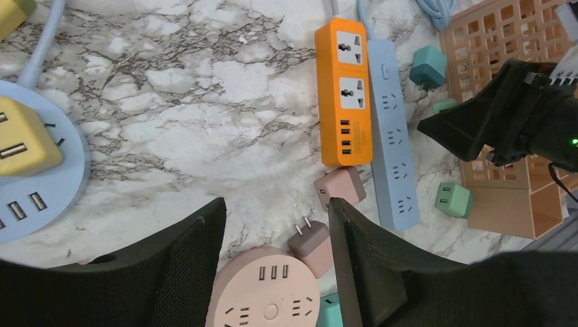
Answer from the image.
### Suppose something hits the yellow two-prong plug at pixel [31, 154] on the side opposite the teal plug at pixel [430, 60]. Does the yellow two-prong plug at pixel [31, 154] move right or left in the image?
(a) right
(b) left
a

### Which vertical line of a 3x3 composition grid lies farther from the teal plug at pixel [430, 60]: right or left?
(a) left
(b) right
a

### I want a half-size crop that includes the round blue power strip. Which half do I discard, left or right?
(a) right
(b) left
a

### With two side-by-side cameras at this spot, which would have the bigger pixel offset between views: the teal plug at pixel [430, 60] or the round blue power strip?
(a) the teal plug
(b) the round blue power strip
b

